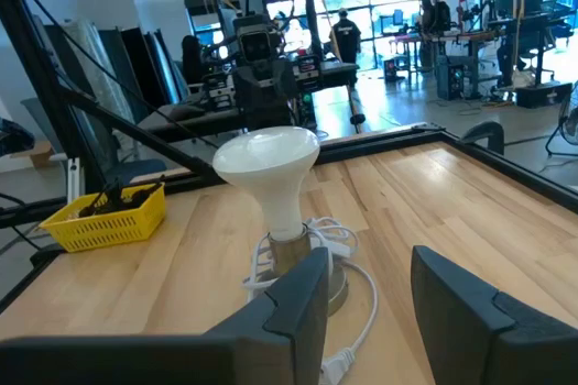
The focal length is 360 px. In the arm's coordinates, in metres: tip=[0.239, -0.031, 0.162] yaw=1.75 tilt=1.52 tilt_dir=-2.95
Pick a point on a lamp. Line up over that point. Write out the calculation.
Lamp: at (272, 177)
Spot straight below the gripper: below the image
Error right in the image ≈ -0.071 m
Error up in the image ≈ 0.183 m
Image right, in the arm's axes = (cos(yaw), sin(yaw)) = (cos(1.75), sin(1.75)) = (-0.178, 0.984)
Image up, in the arm's axes = (-sin(yaw), cos(yaw)) = (-0.984, -0.178)
Move = error right × image right + error up × image up = -0.071 × (-0.178, 0.984) + 0.183 × (-0.984, -0.178) = (-0.167, -0.102) m
Target = tip + move = (0.239, -0.031) + (-0.167, -0.102) = (0.072, -0.133) m
Length of the move = √((-0.167)² + (-0.102)²) = 0.196 m
Lined up before the move (within 0.02 m)? 0.196 ≥ 0.02, so no
